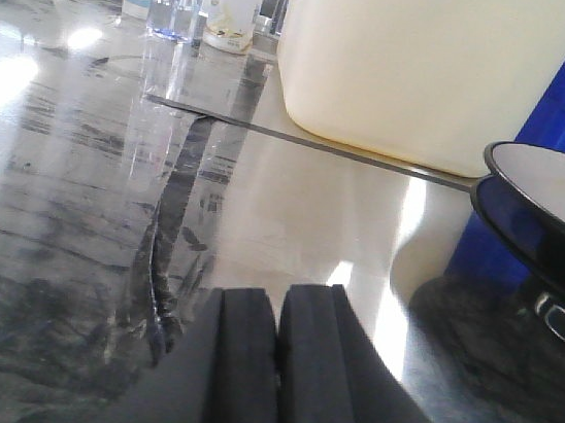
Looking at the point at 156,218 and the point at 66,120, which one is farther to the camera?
the point at 66,120

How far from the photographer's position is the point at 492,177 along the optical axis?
0.300m

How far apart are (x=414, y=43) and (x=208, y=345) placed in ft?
1.264

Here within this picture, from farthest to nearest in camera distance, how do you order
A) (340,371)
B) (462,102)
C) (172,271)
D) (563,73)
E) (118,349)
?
(563,73) > (462,102) > (172,271) > (118,349) > (340,371)

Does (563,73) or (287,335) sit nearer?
(287,335)

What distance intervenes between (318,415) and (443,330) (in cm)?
19.5

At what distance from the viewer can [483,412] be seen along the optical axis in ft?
0.701

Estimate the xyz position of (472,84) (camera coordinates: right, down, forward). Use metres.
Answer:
(0.163, -0.109, 0.439)

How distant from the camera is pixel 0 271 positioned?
19.7 cm

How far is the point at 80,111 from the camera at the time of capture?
1.147 feet

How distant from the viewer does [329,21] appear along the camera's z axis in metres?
0.417

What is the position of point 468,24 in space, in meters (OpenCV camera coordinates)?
(0.150, -0.152, 0.411)

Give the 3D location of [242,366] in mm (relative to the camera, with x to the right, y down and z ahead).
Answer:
(-7, 27, 89)

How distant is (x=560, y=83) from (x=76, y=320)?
0.520 m

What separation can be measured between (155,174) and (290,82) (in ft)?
0.686

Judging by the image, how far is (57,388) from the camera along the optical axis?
0.534 feet

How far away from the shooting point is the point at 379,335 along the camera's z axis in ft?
0.775

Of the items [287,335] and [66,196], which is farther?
[66,196]

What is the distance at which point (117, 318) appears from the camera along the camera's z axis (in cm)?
19.5

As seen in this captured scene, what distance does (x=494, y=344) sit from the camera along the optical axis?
0.851 feet

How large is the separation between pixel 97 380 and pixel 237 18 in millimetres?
531

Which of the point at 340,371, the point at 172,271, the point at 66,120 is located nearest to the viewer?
the point at 340,371

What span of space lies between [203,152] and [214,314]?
26.4 cm
